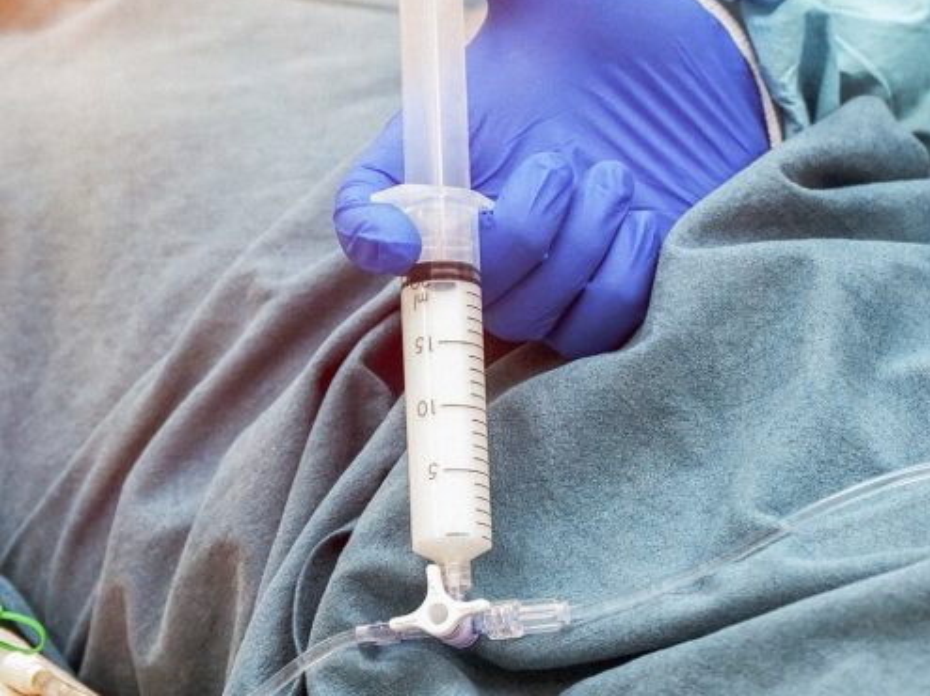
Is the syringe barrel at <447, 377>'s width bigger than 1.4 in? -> no
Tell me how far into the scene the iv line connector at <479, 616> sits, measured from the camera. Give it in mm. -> 506 mm
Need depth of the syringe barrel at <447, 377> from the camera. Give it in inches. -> 20.4 in
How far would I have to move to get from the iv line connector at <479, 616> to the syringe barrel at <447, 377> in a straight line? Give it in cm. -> 6.1 cm
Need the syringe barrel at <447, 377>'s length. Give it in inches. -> 3.8 in
